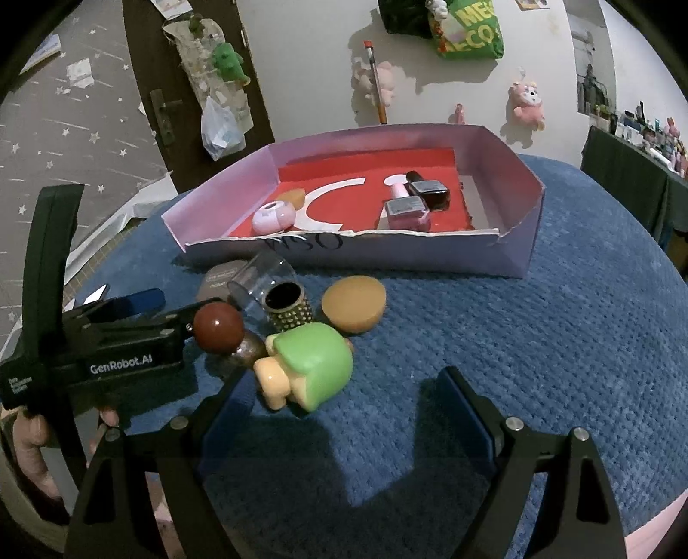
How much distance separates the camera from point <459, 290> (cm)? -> 16.0 cm
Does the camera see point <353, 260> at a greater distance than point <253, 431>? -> yes
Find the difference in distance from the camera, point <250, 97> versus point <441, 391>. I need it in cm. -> 96.6 cm
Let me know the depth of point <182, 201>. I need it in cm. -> 23.3 cm
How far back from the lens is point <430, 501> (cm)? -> 8.2 cm
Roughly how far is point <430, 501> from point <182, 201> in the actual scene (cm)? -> 32.1 cm
